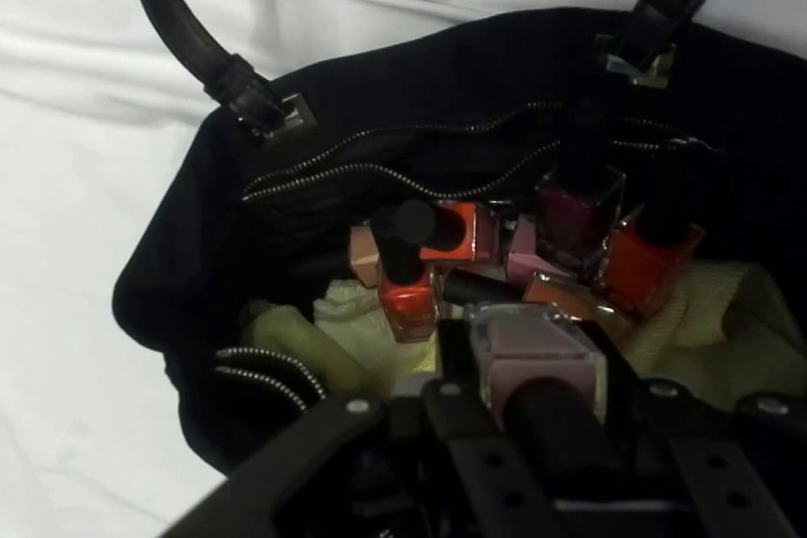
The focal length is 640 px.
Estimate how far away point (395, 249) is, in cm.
25.8
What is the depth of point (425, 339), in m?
0.306
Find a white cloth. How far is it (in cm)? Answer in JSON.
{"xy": [26, 110], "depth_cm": 36.6}
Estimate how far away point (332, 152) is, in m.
0.251
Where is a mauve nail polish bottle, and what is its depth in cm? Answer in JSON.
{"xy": [580, 190], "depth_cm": 24.0}
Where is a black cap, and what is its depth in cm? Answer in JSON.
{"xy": [430, 227], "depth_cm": 24.7}
